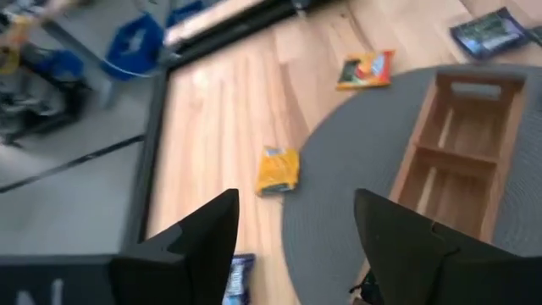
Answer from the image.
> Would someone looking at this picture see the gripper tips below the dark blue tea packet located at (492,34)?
Yes.
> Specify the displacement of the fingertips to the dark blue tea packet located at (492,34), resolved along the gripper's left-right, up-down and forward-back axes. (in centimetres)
Right by 26.3 centimetres; up by 8.2 centimetres; forward by 27.5 centimetres.
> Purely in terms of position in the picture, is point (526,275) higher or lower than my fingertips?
Lower.
